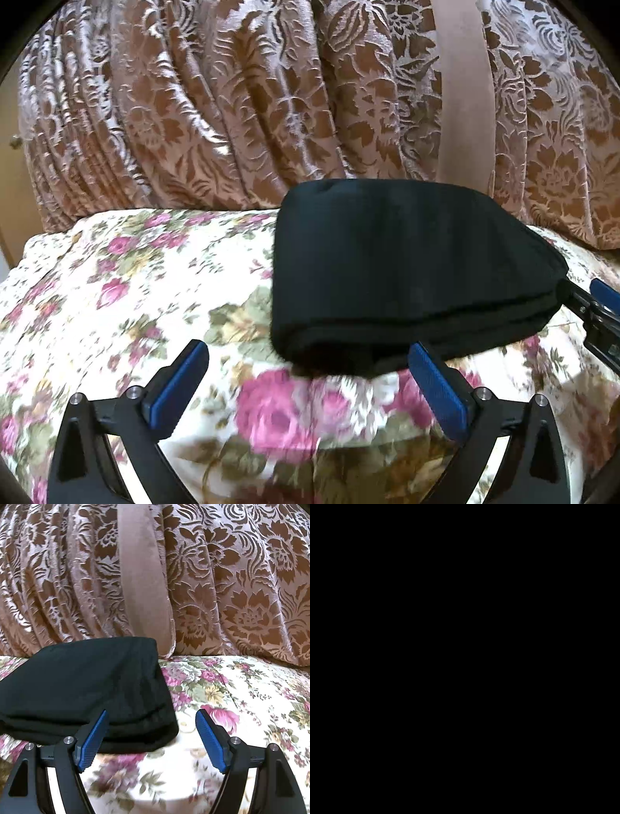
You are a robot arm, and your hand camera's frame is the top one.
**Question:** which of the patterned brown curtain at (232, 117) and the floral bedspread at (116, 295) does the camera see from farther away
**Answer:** The patterned brown curtain.

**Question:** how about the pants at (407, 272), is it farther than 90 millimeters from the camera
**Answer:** Yep.

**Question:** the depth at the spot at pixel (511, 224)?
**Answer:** Around 21.0 centimeters.

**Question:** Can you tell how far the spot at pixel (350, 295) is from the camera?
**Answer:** Around 12.5 centimeters.

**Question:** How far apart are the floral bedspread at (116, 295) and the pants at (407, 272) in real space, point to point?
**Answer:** Around 29.9 centimeters.

